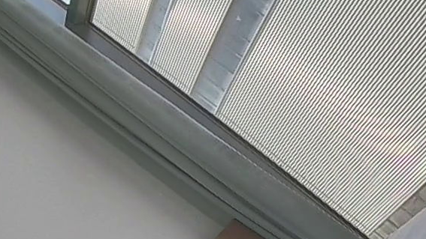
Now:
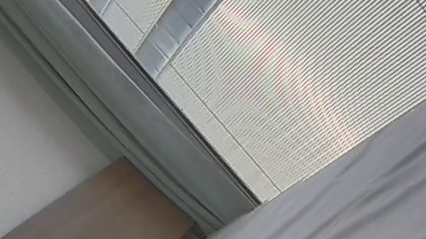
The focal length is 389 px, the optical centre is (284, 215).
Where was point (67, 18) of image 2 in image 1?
[157, 100]
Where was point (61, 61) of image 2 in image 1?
[160, 141]
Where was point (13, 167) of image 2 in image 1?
out of view
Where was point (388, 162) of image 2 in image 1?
out of view
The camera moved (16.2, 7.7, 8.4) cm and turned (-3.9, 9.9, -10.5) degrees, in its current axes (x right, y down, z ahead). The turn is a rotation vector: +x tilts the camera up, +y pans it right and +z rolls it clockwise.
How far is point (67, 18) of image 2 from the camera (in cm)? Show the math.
Same point in image 1: (157, 100)
Lens distortion: too large to triangulate
Depth by eye ≈ 121.9 cm
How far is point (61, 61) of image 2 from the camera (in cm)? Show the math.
Same point in image 1: (160, 141)
Lens distortion: too large to triangulate
Depth by eye ≈ 127.0 cm
